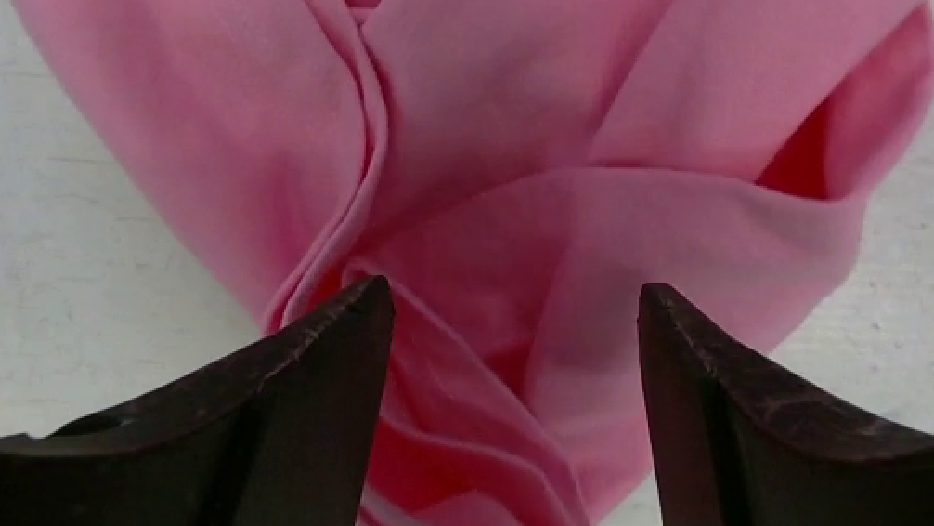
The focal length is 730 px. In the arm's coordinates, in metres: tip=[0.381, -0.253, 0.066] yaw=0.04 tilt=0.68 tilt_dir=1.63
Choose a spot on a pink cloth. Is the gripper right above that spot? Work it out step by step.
Pink cloth: at (548, 45)
Spot straight below the gripper: (518, 255)
Offset right in the picture ≈ 0.007 m
Offset up in the picture ≈ 0.051 m
Picture right, in the arm's axes = (cos(yaw), sin(yaw)) = (cos(0.04), sin(0.04)) = (0.999, 0.040)
Picture up, in the arm's axes = (-sin(yaw), cos(yaw)) = (-0.040, 0.999)
Move = offset right × picture right + offset up × picture up = 0.007 × (0.999, 0.040) + 0.051 × (-0.040, 0.999) = (0.005, 0.051) m
Goal = tip + move = (0.381, -0.253) + (0.005, 0.051) = (0.386, -0.202) m
Length of the move = √(0.005² + 0.051²) = 0.051 m
Lined up (within 0.02 m)? 0.051 ≥ 0.02, so no
